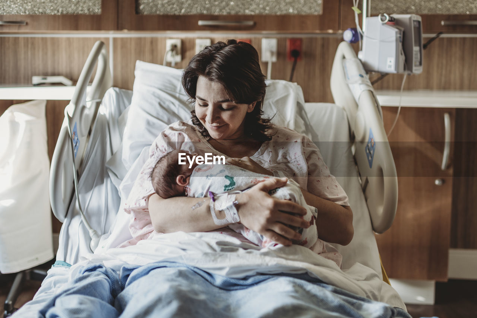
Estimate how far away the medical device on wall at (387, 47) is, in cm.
168.6
